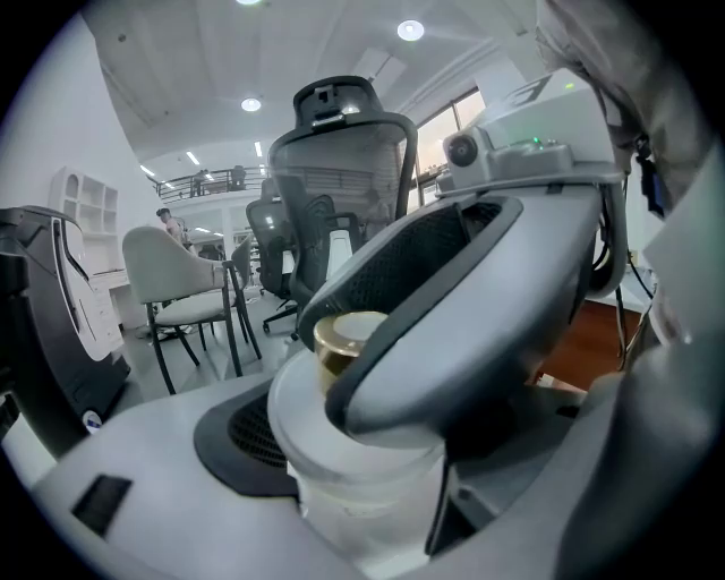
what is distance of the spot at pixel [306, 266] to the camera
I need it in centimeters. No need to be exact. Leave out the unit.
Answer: 63
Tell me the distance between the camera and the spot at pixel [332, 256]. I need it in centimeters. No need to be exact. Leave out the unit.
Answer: 53
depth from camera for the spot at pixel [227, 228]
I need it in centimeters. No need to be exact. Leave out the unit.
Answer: 432
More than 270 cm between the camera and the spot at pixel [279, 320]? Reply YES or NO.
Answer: NO
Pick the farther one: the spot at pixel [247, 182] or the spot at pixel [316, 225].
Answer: spot at pixel [247, 182]
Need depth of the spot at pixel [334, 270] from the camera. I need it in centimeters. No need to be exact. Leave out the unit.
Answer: 54
